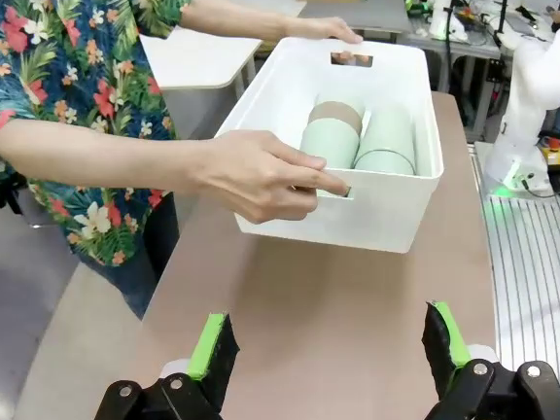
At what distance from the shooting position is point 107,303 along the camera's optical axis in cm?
164.4

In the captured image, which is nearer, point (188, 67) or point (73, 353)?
point (188, 67)

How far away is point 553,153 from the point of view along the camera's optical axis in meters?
0.86

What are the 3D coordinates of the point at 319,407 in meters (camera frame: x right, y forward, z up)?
(0.055, 0.455, -0.287)

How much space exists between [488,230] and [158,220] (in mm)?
861

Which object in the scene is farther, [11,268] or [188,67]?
[11,268]

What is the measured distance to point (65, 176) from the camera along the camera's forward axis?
35.8cm

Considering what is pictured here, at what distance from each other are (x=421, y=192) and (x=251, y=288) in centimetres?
34.8

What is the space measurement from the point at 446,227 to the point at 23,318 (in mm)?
2137

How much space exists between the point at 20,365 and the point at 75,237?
57.55 inches

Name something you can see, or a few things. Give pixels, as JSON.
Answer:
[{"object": "basket", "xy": [379, 215]}]

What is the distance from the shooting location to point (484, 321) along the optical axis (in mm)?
506

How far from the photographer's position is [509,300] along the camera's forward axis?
0.65m

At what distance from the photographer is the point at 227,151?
32.9 centimetres

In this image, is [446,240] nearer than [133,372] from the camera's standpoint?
No

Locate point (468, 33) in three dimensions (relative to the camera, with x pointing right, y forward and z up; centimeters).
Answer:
(114.0, 175.1, 108.4)

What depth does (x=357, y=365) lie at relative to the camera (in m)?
0.49

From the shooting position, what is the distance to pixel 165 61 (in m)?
1.34
